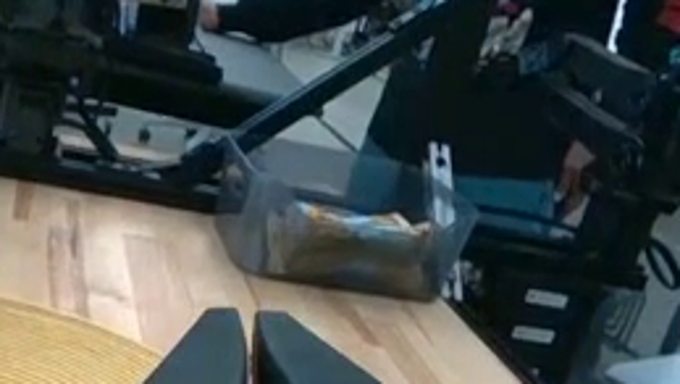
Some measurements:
> How much greater is the camera distance to the spot at (523, 280) than to the spot at (324, 377)?
approx. 32.8 inches
> Measure the straight-line distance from the spot at (324, 377) to the spot at (552, 280).
approx. 34.4 inches
> Tell me the distance from the camera to the spot at (334, 359).
approx. 3.6 inches
> From the camera's point of view, which is nearer: the spot at (342, 285) or the spot at (552, 277)?
the spot at (342, 285)
> the spot at (103, 169) further than 16 inches from cam
yes
> In this picture, how far from the camera is the spot at (552, 280)?
approx. 36.7 inches
